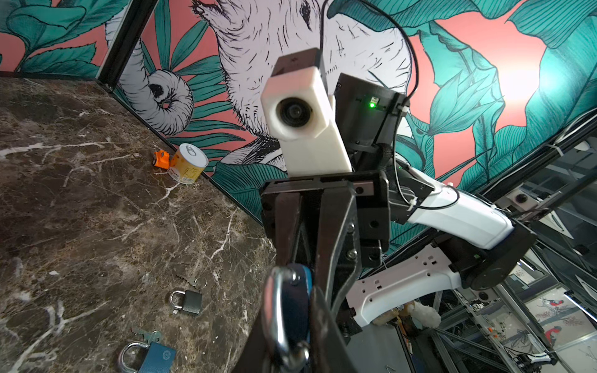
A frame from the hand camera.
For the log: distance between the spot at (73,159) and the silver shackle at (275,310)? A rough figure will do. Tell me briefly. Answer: 49cm
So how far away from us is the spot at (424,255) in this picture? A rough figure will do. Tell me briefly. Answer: I'd say 39cm.
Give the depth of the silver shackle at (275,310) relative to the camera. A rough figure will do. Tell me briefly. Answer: Maybe 7cm.
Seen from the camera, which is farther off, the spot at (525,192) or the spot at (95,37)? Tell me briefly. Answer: The spot at (525,192) sits farther back.
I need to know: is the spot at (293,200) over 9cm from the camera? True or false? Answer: true
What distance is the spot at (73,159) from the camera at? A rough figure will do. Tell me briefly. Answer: The spot at (73,159) sits about 37cm away.
